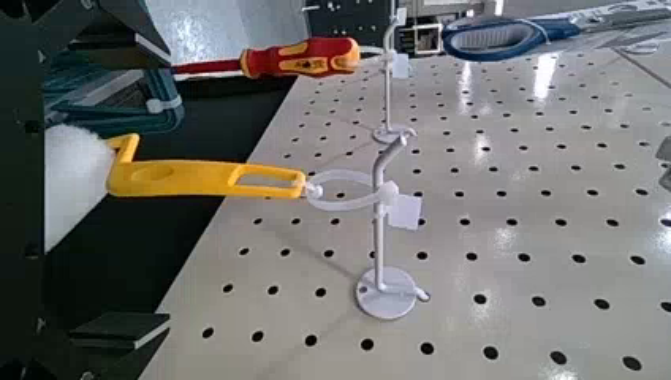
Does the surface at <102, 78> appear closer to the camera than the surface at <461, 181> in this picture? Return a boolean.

false

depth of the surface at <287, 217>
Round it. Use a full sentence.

In this image, the depth of the surface at <287, 217> is roughly 10 in.

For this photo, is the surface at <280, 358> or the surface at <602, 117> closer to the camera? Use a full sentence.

Of the surface at <602, 117> and the surface at <280, 358>, the one nearer the lens is the surface at <280, 358>.

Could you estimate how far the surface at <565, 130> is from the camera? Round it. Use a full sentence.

The camera sees the surface at <565, 130> at a depth of 11 in.

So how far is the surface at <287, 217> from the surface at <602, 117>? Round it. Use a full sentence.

Between the surface at <287, 217> and the surface at <602, 117>, the distance is 11 in.

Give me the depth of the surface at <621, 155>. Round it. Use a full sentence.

The range from the camera to the surface at <621, 155> is 10 in.

